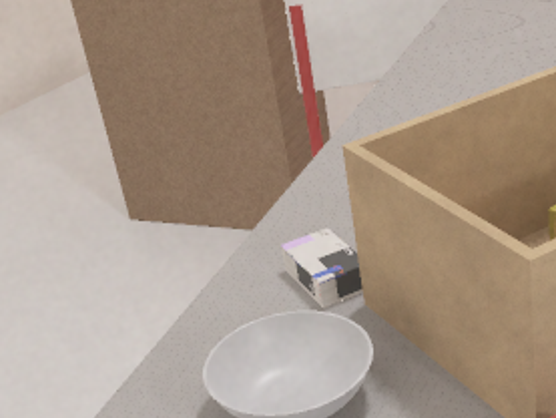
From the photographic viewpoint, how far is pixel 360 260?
98.5 centimetres

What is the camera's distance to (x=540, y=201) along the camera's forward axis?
106.0cm

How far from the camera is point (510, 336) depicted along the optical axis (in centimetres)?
78.1

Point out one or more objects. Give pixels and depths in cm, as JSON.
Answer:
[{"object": "box", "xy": [324, 268], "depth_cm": 102.3}]

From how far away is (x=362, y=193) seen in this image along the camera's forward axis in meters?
0.93

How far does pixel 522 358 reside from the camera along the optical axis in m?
0.78

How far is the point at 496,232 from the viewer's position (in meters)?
0.76

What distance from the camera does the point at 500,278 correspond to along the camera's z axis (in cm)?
76.5
